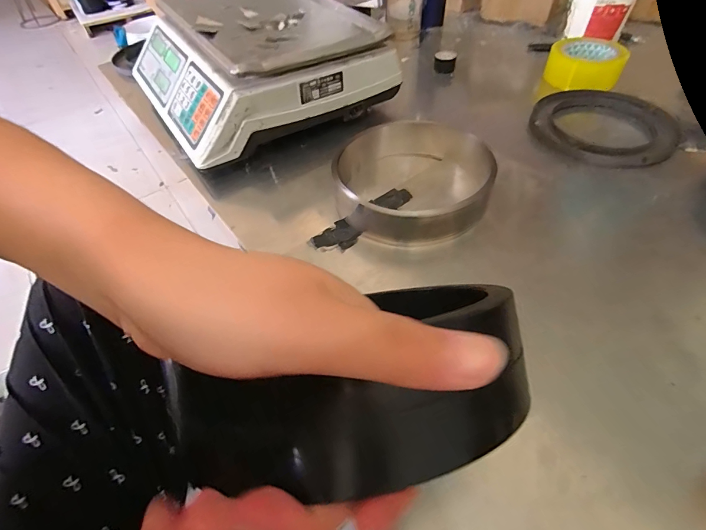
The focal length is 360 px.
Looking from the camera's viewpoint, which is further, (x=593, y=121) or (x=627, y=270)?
(x=593, y=121)

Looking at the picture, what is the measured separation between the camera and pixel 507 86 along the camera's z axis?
80.3cm

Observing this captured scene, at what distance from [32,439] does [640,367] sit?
54.5cm

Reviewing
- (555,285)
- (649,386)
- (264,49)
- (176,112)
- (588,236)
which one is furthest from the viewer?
(176,112)

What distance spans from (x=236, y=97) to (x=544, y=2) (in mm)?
701

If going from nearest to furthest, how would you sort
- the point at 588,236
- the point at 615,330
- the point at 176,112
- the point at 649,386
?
the point at 649,386
the point at 615,330
the point at 588,236
the point at 176,112

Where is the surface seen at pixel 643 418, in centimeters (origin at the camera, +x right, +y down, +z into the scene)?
(21.1, 11.2, 25.9)

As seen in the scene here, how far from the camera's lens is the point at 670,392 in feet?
0.882

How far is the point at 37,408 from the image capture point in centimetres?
34.8

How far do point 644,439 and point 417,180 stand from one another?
1.073 ft

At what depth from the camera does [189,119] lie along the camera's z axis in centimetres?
46.3

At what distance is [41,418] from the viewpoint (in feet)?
1.138

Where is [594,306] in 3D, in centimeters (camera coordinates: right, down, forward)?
(21.5, 3.7, 31.8)

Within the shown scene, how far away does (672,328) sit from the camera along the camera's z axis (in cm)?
29.9

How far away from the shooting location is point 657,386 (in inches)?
10.73

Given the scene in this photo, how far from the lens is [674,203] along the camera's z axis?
1.310 ft

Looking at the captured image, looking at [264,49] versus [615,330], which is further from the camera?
[264,49]

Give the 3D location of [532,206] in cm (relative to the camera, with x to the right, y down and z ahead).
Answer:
(20.3, -6.6, 40.2)

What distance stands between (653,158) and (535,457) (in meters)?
0.420

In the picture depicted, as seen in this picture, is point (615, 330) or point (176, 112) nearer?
point (615, 330)

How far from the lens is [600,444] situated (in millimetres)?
252

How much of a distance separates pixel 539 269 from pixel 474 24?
2.310 feet

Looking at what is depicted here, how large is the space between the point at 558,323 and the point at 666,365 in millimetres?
79
